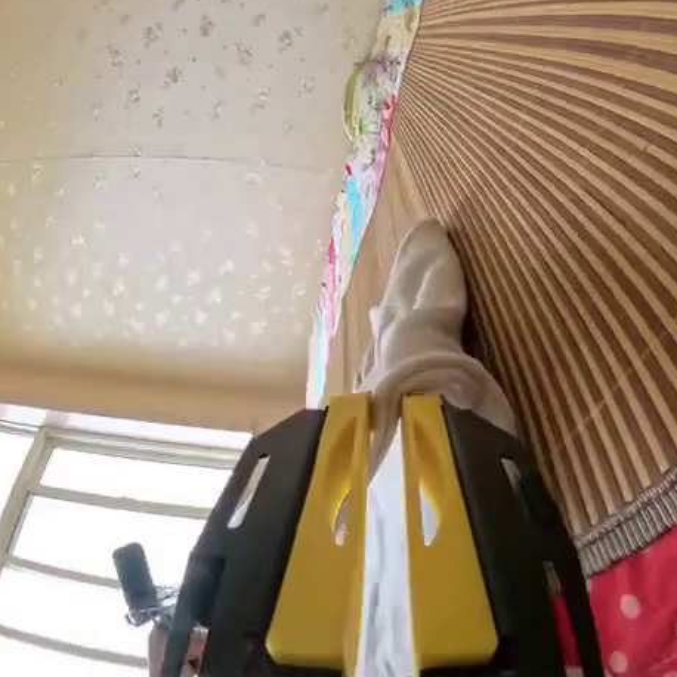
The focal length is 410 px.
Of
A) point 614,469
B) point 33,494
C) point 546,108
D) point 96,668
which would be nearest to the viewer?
point 614,469

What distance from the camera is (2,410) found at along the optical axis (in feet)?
7.054

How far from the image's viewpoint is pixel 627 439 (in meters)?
0.119

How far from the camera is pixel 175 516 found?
78.30 inches

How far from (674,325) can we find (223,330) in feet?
7.066

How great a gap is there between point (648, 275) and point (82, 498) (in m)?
2.558

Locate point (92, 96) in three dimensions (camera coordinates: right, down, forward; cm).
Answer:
(-97.8, -98.9, 137.9)

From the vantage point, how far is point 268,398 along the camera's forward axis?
2.387m

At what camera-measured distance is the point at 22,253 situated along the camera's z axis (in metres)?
1.811

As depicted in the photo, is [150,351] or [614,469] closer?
[614,469]

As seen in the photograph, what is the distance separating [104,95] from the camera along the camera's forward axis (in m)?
1.380

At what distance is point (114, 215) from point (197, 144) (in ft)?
1.711

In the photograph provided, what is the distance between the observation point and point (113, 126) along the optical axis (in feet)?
4.798

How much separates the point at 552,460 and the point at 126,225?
78.87 inches

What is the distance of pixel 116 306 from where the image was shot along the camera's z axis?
6.700 ft

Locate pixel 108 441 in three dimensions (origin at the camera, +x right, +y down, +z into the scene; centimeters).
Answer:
(-138.0, 55.9, 222.5)

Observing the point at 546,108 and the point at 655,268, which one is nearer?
the point at 655,268

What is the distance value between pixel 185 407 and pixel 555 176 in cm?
234.0

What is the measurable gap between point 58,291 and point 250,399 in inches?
48.61

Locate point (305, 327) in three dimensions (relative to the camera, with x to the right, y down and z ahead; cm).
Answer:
(-16.9, -5.9, 211.8)

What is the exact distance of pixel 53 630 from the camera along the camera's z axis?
1.395 m

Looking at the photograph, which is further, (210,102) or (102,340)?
(102,340)

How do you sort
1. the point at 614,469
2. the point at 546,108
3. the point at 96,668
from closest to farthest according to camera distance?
the point at 614,469
the point at 546,108
the point at 96,668
